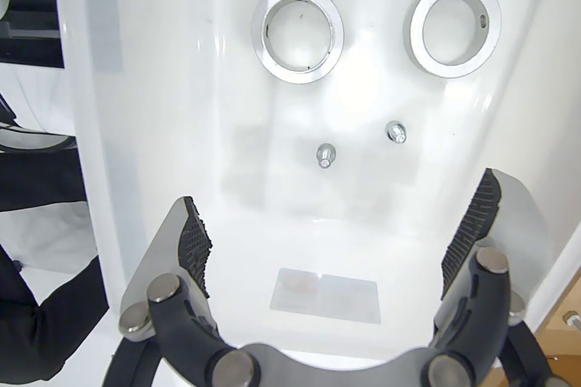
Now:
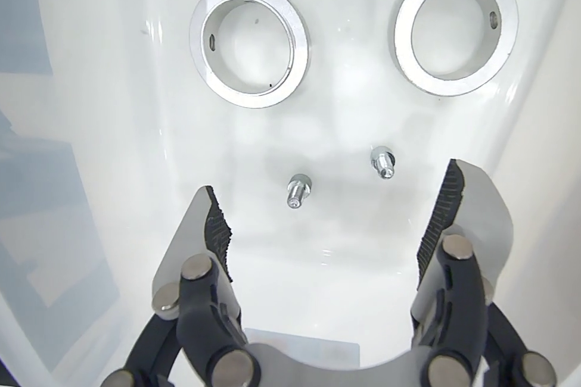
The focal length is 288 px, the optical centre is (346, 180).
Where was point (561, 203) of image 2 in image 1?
[538, 171]
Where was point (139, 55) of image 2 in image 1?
[204, 39]
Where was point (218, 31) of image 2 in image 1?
[271, 22]
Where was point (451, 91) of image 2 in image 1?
[452, 74]
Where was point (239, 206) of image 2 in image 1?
[274, 170]
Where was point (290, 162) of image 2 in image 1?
[320, 131]
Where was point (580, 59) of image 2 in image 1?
[549, 52]
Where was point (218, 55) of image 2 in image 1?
[269, 40]
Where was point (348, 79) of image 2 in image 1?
[371, 64]
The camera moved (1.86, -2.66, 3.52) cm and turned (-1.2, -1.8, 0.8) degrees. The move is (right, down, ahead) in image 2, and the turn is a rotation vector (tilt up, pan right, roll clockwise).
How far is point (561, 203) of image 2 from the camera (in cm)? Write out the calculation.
Match in image 1: (538, 171)
Lens distortion: too large to triangulate
Depth by eye ≈ 16.4 cm
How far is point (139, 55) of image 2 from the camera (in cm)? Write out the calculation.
Match in image 1: (204, 39)
Lens distortion: small
Without the rotation = (204, 39) rotated by (1.2, 1.8, -0.8) degrees = (212, 36)
Shift in x = 212 - 139 = 73 px
Pixels from centre = 212 - 346 = -134 px
Depth = (focal length * move right - pixels from centre * move ahead) / shift = (288 * 1.86 - (-134) * 3.52) / 73 = (535.68 - (-471.68)) / 73 = 1007.36 / 73 = 13.8 cm
